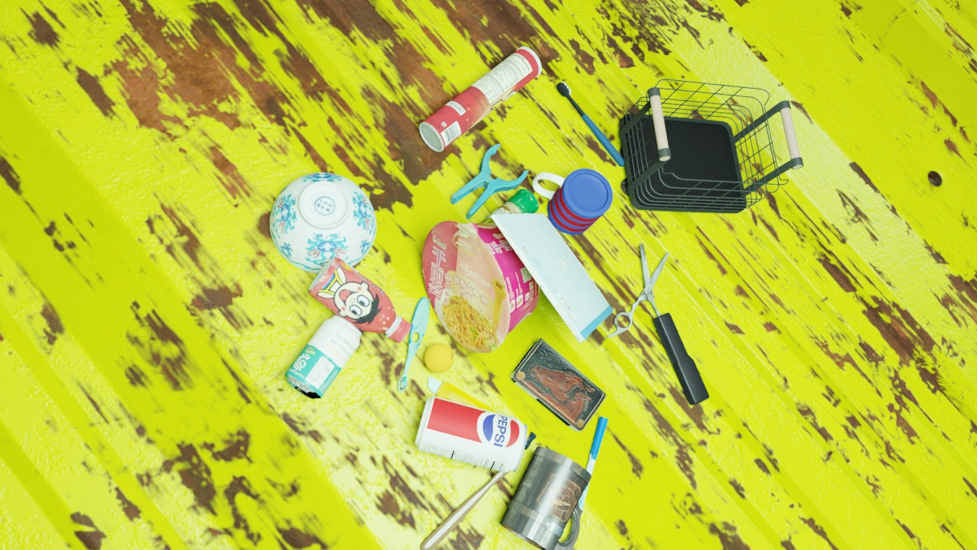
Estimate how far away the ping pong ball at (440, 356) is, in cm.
93.2
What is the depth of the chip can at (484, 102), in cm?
105.4
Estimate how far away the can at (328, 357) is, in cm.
89.0
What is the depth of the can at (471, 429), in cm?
89.1
